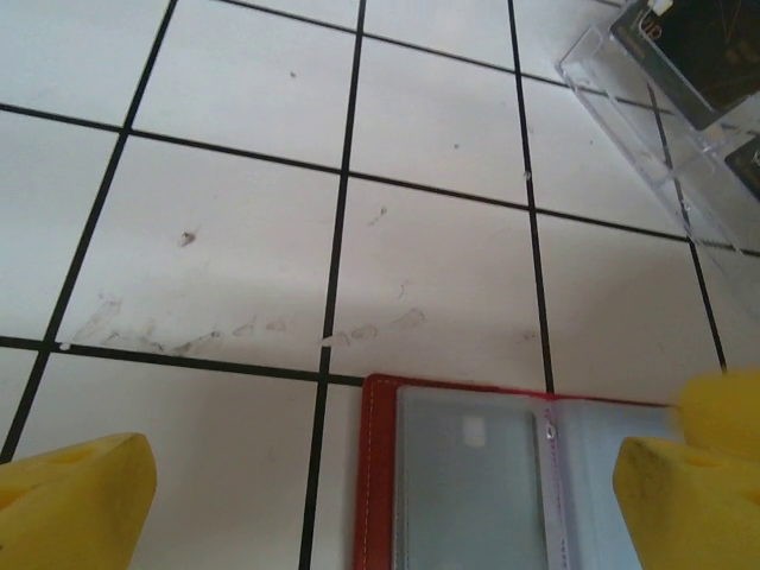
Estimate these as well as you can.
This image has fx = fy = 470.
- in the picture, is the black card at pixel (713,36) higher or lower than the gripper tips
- Higher.
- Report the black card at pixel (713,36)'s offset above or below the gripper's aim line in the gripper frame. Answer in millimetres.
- Up: 82 mm.
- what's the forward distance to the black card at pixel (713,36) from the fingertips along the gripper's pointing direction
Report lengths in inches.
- 8.9 in.
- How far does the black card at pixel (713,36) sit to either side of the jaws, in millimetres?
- Right: 183 mm.
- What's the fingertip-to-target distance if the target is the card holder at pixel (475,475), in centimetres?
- 10.3 cm.
